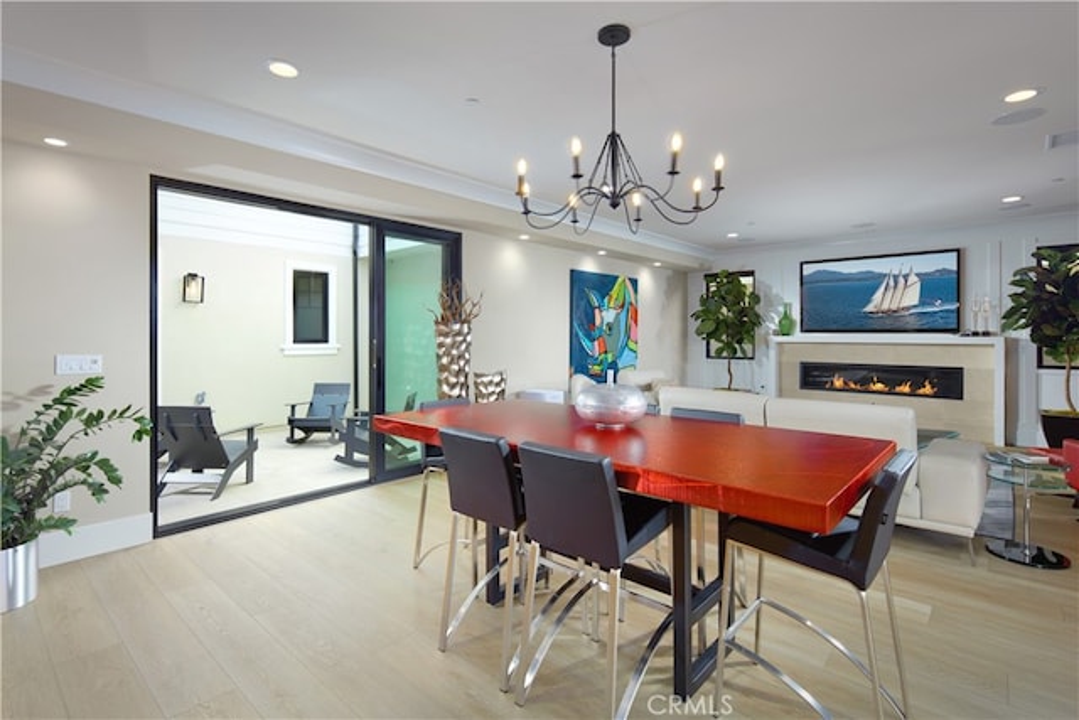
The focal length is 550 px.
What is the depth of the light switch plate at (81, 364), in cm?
317.6
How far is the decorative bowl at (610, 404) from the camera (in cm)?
235.0
